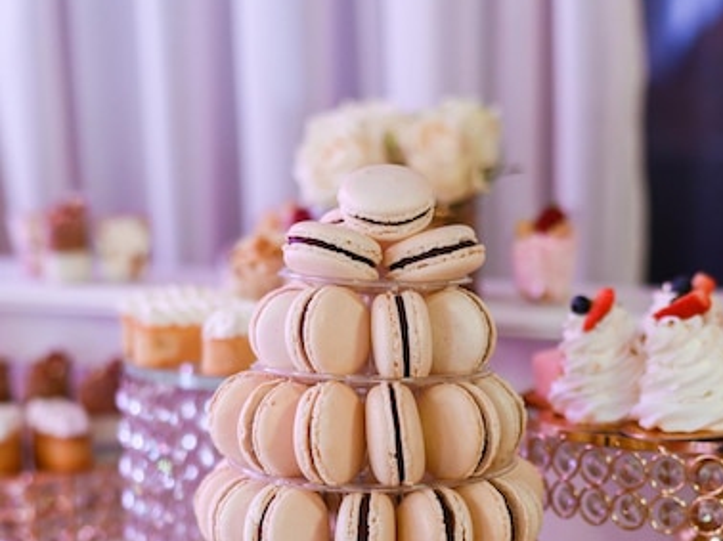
The flower bouquet seen at 404,142 is it farther from camera than the spot at 320,12? (Y/N)
Answer:
N
What's the depth to the spot at 710,146?
Answer:
around 1.68 m
Quick one: depth of the spot at 582,23?
Answer:
around 1.62 m
How far back from the lens is the spot at 632,104?
Answer:
around 1.65 m
In the actual world, the flower bouquet seen at 404,142 is how far from the spot at 320,12?
Answer:
around 0.27 m
